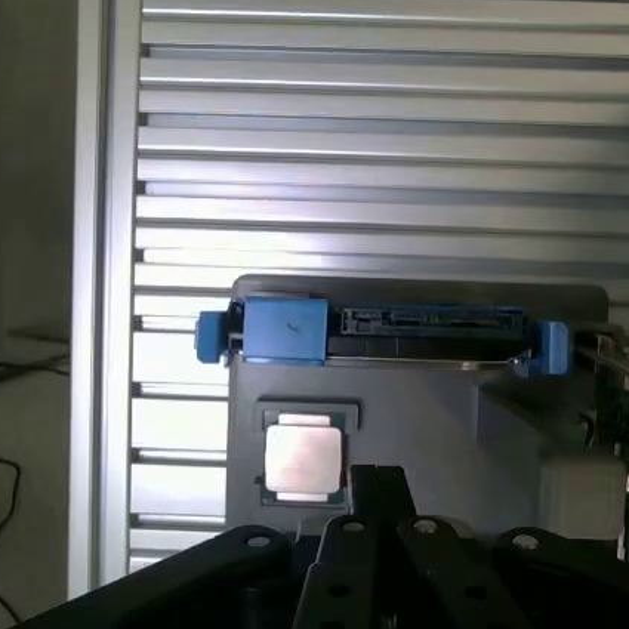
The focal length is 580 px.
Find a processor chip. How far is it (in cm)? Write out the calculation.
Location: (304, 462)
Endpoints: (265, 463), (342, 463)
Apparent size = 342 − 265 = 77 px
Real size ≈ 4.2 cm
Depth = focal length × real size / apparent size = 580 × 4.2 / 77 = 31.6 cm
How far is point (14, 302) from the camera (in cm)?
118.1
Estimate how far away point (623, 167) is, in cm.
33.3
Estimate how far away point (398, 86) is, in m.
0.334
